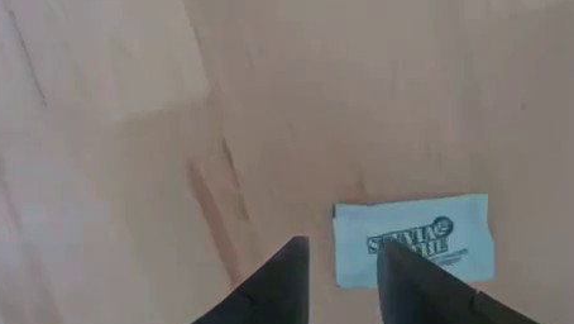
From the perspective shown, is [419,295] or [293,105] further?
[293,105]

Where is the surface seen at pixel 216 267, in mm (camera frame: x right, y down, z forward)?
(-27, 42, 159)

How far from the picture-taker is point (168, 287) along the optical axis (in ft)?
0.535

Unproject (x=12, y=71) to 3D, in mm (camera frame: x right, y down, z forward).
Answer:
(-106, -35, 164)

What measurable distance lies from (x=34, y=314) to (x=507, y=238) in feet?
0.634

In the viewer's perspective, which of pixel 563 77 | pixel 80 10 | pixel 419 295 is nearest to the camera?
pixel 419 295

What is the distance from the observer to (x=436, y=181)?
144 millimetres

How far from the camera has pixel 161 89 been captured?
15.6 cm

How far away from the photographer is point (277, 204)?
6.05 inches

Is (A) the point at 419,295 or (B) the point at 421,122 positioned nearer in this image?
(A) the point at 419,295

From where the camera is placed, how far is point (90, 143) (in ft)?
0.532

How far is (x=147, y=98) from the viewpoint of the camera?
157 millimetres

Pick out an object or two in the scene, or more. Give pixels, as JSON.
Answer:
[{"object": "single packet", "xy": [415, 243]}]

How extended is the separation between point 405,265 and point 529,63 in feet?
0.317

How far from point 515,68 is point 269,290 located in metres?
0.119

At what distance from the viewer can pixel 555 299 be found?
142 millimetres

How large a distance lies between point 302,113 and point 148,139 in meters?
0.060

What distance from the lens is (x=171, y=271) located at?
16.2 centimetres
